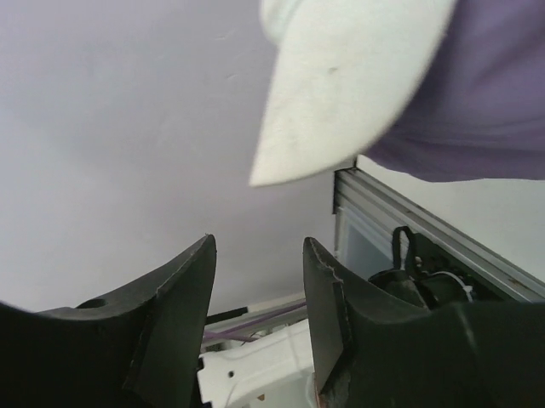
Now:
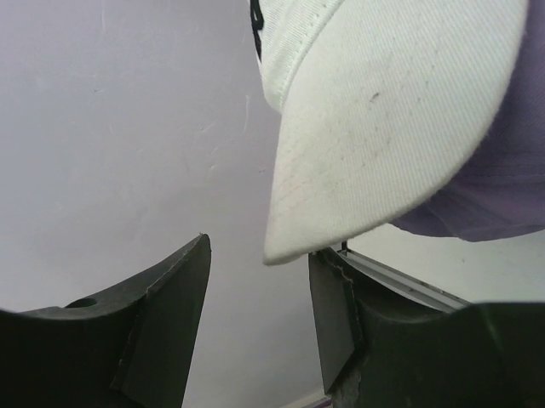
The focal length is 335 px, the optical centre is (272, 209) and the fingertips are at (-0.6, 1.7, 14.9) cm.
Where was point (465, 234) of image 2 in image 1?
[421, 176]
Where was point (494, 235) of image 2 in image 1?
[448, 178]
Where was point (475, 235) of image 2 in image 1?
[432, 178]
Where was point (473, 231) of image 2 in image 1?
[426, 175]
